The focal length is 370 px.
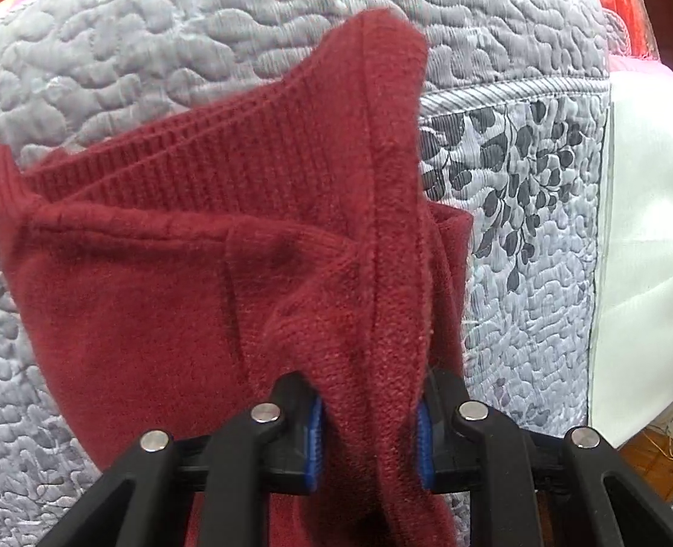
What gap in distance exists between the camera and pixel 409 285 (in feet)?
0.333

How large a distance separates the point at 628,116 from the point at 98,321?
52.5 centimetres

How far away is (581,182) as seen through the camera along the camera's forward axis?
0.977ft

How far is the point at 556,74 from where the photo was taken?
23.0cm

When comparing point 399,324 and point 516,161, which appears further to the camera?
point 516,161

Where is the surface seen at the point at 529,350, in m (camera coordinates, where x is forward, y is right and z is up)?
(0.348, 0.200, -0.085)

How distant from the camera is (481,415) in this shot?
7.7cm

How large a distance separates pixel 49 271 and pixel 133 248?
2.25 inches

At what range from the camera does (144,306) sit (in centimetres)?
16.3

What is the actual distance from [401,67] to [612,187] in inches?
14.57

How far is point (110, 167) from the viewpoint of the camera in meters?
0.148

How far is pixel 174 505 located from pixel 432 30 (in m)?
0.253

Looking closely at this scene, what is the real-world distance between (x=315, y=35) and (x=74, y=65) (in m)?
0.138

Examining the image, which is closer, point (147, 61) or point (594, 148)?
point (147, 61)

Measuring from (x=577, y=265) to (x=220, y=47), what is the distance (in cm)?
38.6

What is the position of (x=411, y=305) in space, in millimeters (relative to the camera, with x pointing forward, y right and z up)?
(100, 20, -9)

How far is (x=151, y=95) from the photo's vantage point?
0.523ft

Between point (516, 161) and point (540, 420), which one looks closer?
point (516, 161)

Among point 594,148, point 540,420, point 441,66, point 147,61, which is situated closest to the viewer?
point 147,61

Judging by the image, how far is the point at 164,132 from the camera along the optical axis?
145 mm

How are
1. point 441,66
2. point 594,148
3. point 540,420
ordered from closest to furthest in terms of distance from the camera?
point 441,66, point 594,148, point 540,420

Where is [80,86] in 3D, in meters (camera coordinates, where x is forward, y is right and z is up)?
(0.145, -0.140, 0.095)

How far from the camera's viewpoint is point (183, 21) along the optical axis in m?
0.151
